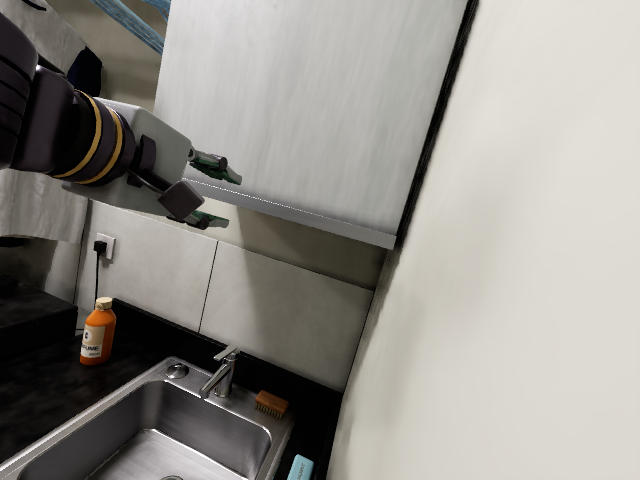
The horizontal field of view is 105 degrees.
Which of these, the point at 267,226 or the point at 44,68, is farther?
the point at 267,226

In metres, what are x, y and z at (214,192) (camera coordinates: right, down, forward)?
(-0.189, -0.085, 0.444)

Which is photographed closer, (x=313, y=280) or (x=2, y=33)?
(x=2, y=33)

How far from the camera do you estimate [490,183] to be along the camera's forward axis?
0.124 metres

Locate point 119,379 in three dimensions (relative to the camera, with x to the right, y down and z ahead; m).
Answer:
(-0.595, 0.414, 0.734)

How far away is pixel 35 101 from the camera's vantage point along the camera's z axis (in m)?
0.148

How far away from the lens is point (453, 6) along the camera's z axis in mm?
354

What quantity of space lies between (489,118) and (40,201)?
1.207 m

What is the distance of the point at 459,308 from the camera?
0.383 feet

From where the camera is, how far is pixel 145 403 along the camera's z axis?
0.755 meters

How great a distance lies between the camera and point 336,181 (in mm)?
410

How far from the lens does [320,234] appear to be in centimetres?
76.2

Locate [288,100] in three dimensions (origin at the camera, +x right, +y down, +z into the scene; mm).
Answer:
(-53, -236, 419)

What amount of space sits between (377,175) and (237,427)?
0.798 m

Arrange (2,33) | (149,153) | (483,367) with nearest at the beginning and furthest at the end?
(483,367)
(2,33)
(149,153)

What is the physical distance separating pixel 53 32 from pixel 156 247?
0.691 m

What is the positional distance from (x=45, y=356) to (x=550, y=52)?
1202mm

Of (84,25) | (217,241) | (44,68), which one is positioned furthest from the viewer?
(84,25)

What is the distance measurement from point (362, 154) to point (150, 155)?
0.293 metres

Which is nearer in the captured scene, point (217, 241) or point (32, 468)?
point (32, 468)

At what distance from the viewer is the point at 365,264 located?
73.6 cm

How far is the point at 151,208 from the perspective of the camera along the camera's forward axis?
0.729ft

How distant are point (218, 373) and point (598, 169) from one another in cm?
84.8
